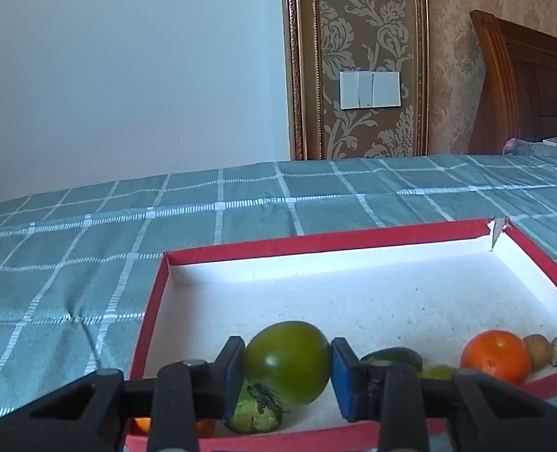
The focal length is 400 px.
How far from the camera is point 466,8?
972mm

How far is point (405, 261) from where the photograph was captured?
345mm

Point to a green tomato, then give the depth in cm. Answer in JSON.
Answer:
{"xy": [286, 359], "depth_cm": 13.3}

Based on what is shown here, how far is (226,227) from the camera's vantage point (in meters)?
0.448

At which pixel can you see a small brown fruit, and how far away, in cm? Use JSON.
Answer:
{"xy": [539, 349], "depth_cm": 20.3}

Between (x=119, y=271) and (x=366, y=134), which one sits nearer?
(x=119, y=271)

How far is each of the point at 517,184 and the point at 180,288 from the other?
0.523m

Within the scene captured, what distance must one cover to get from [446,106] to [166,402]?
1178 millimetres

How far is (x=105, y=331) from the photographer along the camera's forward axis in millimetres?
283

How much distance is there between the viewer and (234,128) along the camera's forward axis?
33.41 inches

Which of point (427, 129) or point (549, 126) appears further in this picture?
point (549, 126)

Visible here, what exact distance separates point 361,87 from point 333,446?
84.4cm

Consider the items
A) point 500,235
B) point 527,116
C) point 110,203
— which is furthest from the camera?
point 527,116

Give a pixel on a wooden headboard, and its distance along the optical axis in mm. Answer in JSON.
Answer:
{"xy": [540, 89], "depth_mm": 1067}

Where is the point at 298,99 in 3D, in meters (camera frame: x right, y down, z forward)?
(0.042, -0.273, 0.824)

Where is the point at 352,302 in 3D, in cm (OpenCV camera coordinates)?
(5.8, 5.9, 30.0)

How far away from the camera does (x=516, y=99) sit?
3.245ft

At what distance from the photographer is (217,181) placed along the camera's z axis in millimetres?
593

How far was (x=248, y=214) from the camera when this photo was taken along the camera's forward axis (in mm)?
474

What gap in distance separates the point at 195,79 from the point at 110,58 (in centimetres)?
19.1
